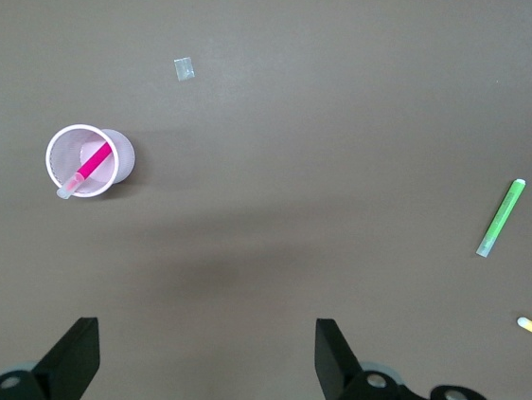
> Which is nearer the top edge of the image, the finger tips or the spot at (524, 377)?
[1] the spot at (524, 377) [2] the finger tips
2
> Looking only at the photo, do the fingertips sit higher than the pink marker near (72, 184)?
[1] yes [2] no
2
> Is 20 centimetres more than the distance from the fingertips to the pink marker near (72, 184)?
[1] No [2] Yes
1
